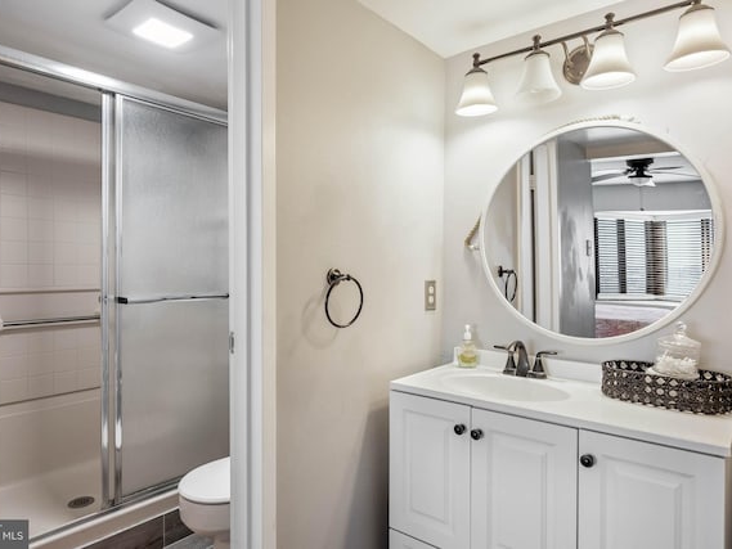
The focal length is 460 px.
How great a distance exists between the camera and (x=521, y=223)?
1.92 metres

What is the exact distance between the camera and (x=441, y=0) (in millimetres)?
1683

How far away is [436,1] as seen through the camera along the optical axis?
1.69m

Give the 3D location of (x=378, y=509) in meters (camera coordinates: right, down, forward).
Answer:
(0.05, 0.92, 1.81)

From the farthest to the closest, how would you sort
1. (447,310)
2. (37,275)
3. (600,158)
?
(37,275) > (447,310) > (600,158)

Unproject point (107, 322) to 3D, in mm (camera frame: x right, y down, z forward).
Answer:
(-1218, 224, 2145)

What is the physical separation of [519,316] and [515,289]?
0.37ft

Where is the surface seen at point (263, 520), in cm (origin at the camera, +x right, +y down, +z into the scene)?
(-30, 73, 136)

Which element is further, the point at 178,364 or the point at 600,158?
the point at 178,364

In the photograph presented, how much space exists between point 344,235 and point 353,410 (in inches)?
25.0

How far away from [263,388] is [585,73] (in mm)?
1526

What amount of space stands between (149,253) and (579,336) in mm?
1952

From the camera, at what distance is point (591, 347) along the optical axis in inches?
69.3

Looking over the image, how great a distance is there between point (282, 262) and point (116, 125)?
1302mm

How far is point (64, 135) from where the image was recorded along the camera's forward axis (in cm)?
261

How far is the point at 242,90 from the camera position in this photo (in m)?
1.37

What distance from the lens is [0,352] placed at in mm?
2445

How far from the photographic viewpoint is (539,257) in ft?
6.19

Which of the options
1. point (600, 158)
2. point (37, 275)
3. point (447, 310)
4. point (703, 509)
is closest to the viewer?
point (703, 509)

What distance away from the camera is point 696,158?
1573 mm

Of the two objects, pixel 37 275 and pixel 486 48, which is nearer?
pixel 486 48

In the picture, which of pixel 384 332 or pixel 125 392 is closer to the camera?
pixel 384 332

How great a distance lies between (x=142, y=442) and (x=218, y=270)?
929mm
